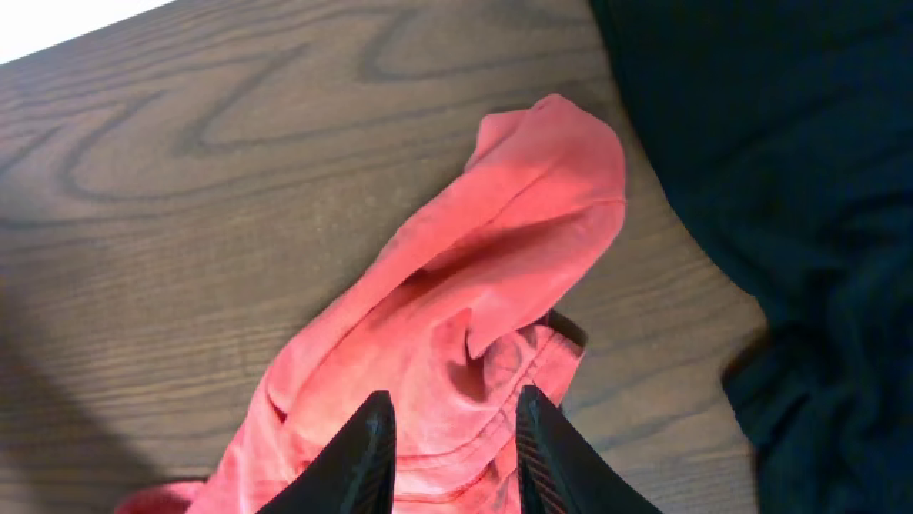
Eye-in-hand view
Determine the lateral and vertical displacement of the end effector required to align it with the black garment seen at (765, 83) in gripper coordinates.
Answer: Right: 16.1 cm, up: 5.3 cm.
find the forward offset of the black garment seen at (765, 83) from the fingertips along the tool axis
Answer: 18.2 cm.
